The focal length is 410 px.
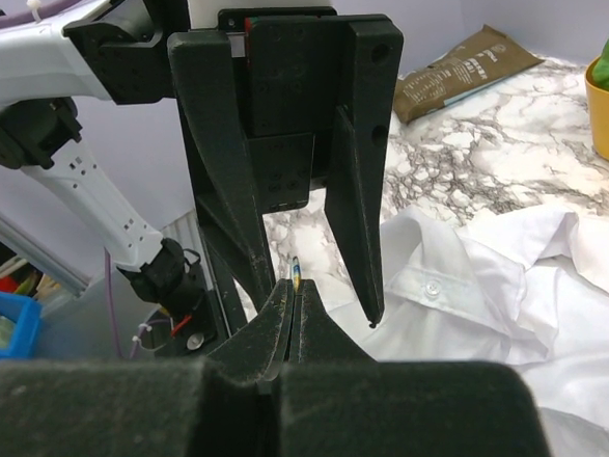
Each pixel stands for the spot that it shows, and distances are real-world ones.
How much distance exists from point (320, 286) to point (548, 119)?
443 mm

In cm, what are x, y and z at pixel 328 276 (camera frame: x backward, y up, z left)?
(-60.7, -7.2, -3.6)

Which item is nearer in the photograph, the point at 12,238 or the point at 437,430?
the point at 437,430

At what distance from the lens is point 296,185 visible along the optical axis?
21.2 cm

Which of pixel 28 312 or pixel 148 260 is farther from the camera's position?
pixel 28 312

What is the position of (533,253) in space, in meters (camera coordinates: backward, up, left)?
(-0.451, -0.029, -0.259)

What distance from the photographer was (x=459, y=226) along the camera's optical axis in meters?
0.56

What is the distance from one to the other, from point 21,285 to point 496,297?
2.43m

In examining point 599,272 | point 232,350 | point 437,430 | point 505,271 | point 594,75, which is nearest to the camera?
point 437,430

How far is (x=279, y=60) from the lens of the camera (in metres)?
0.16

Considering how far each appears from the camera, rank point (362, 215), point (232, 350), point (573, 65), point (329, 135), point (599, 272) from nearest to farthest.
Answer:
point (232, 350) → point (362, 215) → point (329, 135) → point (599, 272) → point (573, 65)

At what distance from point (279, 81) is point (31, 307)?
0.91m

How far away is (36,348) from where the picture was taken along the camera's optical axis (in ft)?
2.69

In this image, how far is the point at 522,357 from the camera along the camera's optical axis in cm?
37.5

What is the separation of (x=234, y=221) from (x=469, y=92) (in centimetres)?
72.3

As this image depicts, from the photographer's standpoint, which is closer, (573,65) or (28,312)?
(573,65)

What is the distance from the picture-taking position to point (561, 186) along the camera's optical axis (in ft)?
1.75

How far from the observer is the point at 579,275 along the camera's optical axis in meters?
0.43

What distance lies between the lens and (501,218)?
506 millimetres

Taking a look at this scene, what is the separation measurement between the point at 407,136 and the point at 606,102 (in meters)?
0.34

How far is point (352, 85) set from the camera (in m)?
0.16

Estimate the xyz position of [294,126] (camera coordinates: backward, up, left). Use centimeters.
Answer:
(-18.4, 4.6, 0.5)

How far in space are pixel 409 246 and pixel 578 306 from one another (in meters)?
0.20
